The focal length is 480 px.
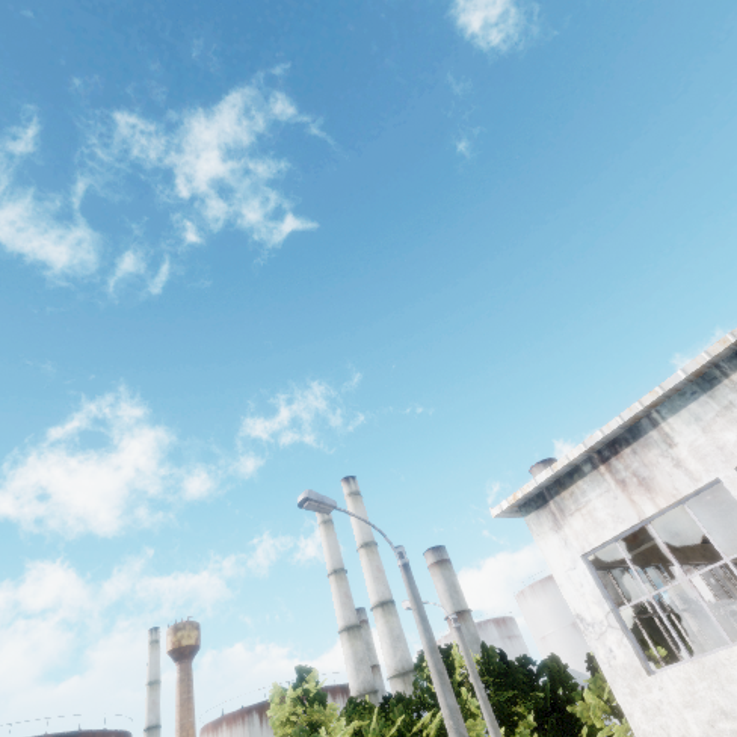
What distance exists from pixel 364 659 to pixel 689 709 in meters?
48.2

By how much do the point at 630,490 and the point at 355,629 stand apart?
162 feet

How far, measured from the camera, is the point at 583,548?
12.7 metres

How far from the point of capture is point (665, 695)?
10746mm

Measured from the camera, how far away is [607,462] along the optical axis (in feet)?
41.2

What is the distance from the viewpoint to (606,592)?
12203 millimetres

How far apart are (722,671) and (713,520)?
1217 centimetres

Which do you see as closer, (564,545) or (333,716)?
(564,545)

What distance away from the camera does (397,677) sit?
4543 centimetres

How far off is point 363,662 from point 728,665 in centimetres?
4900

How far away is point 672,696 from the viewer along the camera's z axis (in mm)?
10642

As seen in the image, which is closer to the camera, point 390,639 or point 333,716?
point 333,716

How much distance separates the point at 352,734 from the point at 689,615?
1738 cm

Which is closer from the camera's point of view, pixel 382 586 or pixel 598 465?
pixel 598 465

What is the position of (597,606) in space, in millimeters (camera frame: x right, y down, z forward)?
(5435, 5722, 12167)

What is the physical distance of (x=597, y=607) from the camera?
479 inches

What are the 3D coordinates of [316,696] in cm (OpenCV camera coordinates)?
(-255, 1549, 2292)

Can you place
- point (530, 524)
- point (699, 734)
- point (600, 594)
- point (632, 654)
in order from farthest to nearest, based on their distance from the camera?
point (530, 524) → point (600, 594) → point (632, 654) → point (699, 734)

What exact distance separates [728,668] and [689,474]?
3650 mm

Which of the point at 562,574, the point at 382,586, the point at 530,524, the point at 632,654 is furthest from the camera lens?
the point at 382,586

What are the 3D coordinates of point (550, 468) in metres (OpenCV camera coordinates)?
(4.78, 2.68, 13.31)

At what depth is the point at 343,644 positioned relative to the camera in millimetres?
52756

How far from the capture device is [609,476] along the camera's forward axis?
12.5m
